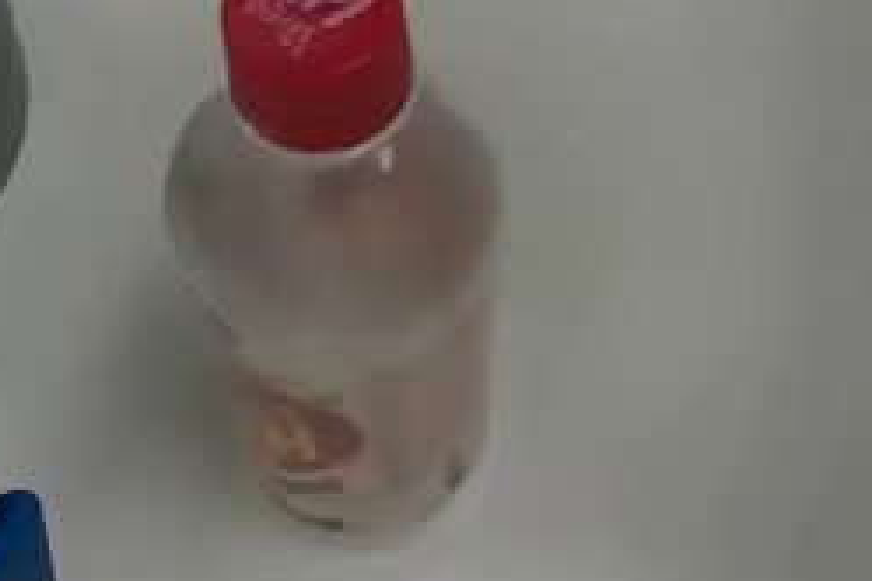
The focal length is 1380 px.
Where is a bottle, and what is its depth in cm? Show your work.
Location: (341, 243)
Edges: (195, 285), (496, 183)
Span in pixels = sqrt((496 - 195)^2 + (285 - 183)^2) = 318 px
Actual span: about 6.3 cm
Depth = focal length * actual span / span in pixels = 1380 * 6.3 / 318 = 27.3 cm
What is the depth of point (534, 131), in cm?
46.1
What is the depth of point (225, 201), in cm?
25.3
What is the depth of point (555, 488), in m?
0.398
